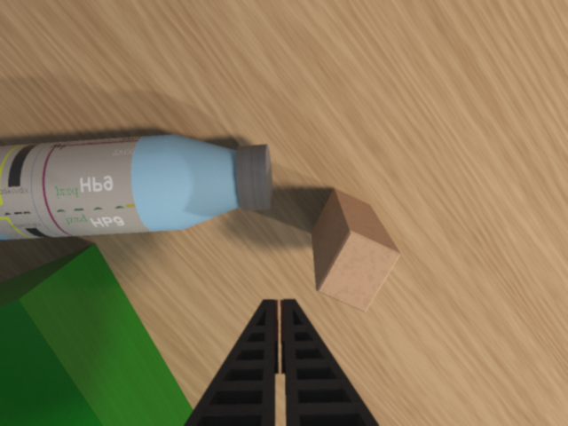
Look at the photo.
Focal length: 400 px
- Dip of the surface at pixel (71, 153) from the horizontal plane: 55°
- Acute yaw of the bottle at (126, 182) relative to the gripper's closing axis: 4°
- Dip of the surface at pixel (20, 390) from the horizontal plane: 0°
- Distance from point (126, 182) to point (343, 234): 9 cm
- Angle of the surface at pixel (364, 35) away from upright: 90°
